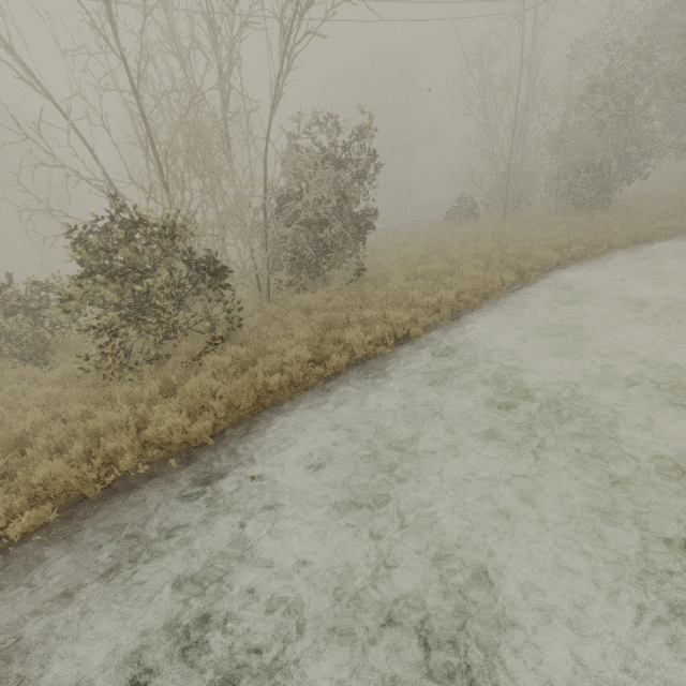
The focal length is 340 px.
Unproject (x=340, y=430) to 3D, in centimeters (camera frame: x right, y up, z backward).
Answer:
(-4, -139, -544)

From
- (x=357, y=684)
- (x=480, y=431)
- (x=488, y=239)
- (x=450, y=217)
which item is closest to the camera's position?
(x=357, y=684)

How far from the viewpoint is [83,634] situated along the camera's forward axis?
10.7 ft

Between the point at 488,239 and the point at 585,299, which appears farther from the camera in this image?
the point at 488,239

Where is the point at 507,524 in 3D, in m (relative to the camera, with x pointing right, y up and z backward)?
(1.85, -2.04, -3.85)

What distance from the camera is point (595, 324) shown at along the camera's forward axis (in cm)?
779

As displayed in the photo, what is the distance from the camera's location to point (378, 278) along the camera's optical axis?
12523mm

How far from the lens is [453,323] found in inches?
336

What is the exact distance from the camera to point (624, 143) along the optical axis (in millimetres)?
15891

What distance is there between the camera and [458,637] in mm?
3002

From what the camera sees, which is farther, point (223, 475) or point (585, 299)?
point (585, 299)

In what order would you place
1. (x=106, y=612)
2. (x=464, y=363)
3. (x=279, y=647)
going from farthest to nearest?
(x=464, y=363) > (x=106, y=612) > (x=279, y=647)

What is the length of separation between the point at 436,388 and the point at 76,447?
587 centimetres

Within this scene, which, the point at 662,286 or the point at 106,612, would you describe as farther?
the point at 662,286

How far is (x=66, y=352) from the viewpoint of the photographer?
9.70 metres

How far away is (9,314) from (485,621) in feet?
37.3

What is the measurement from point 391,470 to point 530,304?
679 centimetres

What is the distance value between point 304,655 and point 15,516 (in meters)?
4.34

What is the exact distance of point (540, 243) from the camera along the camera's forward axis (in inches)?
514

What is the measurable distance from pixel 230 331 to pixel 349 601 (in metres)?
7.25

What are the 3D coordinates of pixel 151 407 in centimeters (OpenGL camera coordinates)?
(-343, -116, -615)

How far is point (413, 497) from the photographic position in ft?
13.9
